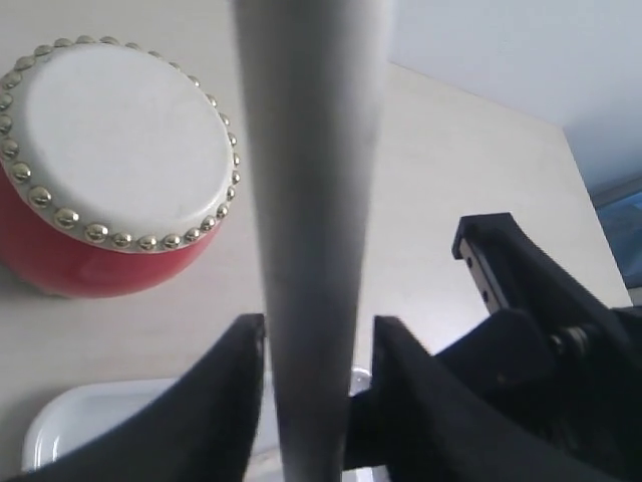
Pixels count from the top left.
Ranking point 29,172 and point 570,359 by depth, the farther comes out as point 29,172.
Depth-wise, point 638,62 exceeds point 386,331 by 671 millimetres.
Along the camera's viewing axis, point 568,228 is 797 millimetres out.
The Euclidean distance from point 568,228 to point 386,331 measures 790 millimetres.
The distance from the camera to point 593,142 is 1031 millimetres.
